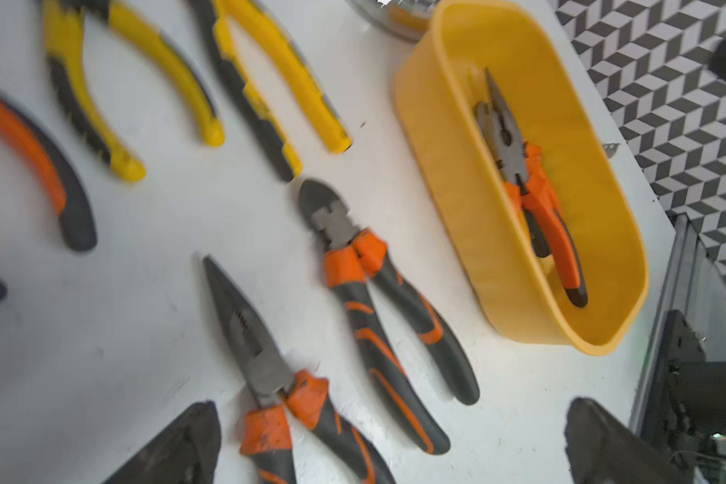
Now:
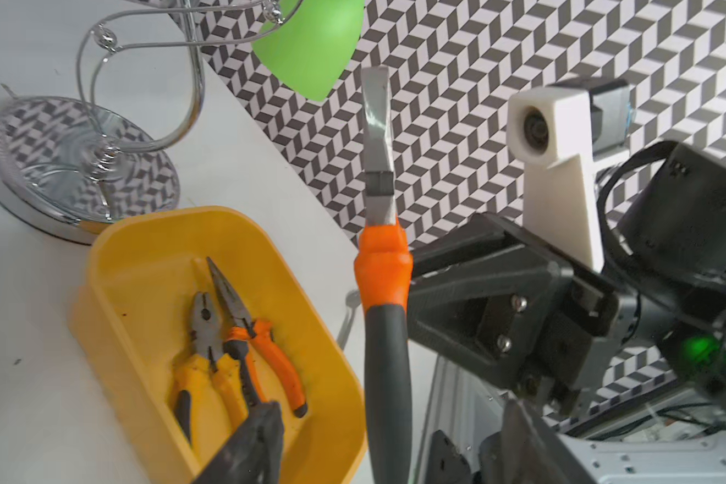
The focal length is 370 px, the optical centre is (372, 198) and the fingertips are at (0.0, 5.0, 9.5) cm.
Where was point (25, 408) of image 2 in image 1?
[373, 164]
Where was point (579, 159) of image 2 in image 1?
out of view
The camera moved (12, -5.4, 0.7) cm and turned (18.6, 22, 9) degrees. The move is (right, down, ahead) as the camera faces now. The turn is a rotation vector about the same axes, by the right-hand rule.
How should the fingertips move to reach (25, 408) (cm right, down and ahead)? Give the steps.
Same point in image 1: (373, 164)
Lens distortion: small
Without the rotation = (373, 164) rotated by (-18.6, -22, -9) degrees = (225, 302)
Disparity in x = 225 − 25 = 200 px
Pixels from centre = 225 − 372 = -147 px
Depth = (focal length × move right − pixels from centre × move ahead) ÷ disparity = (370 × 12 − (-147) × 0.7) ÷ 200 = (4440 − (-102.9)) ÷ 200 = 4542.9 ÷ 200 = 22.7 cm
Right of the camera ≈ -21.5 cm
Down from the camera ≈ 12.1 cm
Offset = (right, down, depth) − fingertips = (-21.5, 12.1, 22.7) − (0.0, 5.0, 9.5) = (-21.5, 7.1, 13.2) cm
Between the fingers? no
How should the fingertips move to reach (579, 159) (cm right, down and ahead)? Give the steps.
Same point in image 1: out of view, so can't triangulate
Depth by eye ≈ 16.8 cm
Right of the camera = (x − centre x) × depth ÷ focal length = (579 − 372) × 16.8 ÷ 370 = 9.4 cm
Down from the camera = (y − centre y) × depth ÷ focal length = (159 − 198) × 16.8 ÷ 370 = -1.8 cm
Offset = (right, down, depth) − fingertips = (9.4, -1.8, 16.8) − (0.0, 5.0, 9.5) = (9.4, -6.8, 7.3) cm
Between the fingers? no
